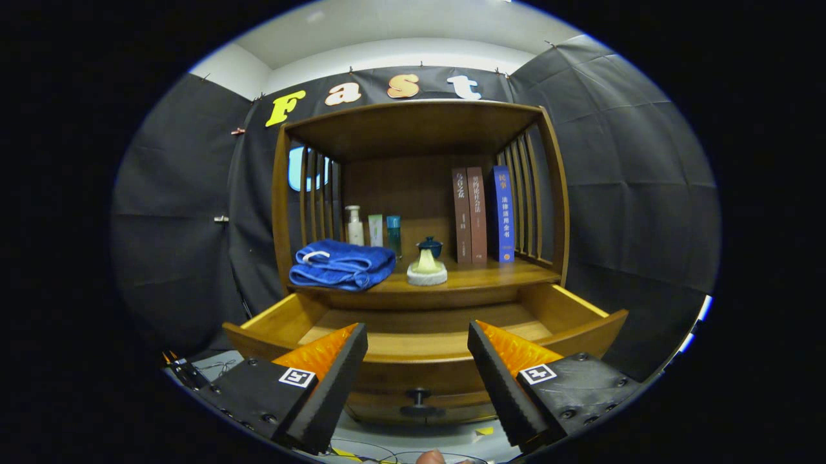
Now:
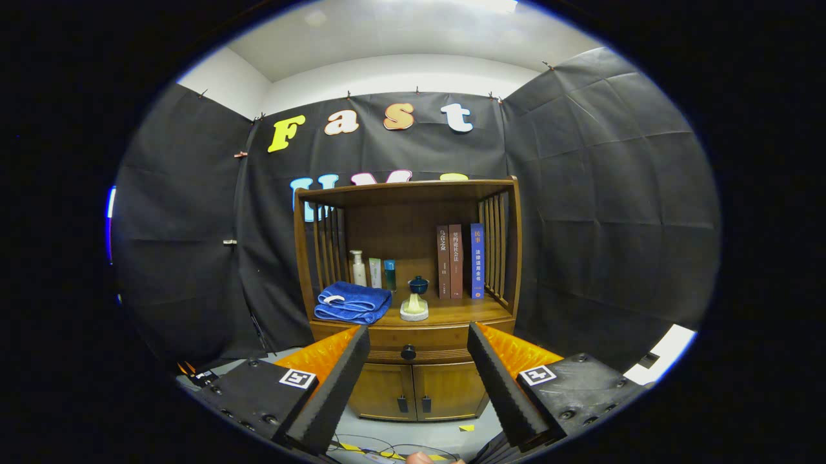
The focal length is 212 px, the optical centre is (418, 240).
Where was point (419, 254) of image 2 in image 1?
[430, 213]
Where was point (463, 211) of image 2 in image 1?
[481, 162]
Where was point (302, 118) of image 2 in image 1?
[302, 93]
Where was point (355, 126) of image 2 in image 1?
[357, 96]
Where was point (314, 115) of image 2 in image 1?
[315, 90]
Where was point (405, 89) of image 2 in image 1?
[409, 64]
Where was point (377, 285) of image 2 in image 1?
[377, 245]
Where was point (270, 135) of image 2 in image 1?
[268, 110]
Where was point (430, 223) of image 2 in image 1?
[444, 176]
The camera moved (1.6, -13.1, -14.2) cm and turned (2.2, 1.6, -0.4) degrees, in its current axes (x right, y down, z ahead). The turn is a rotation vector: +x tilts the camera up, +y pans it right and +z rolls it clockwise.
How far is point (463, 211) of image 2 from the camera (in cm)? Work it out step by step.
Same point in image 1: (481, 162)
Lens distortion: too large to triangulate
Estimated depth ≈ 80.0 cm
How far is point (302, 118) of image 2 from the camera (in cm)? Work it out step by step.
Same point in image 1: (302, 93)
Lens distortion: too large to triangulate
Estimated depth ≈ 107.0 cm
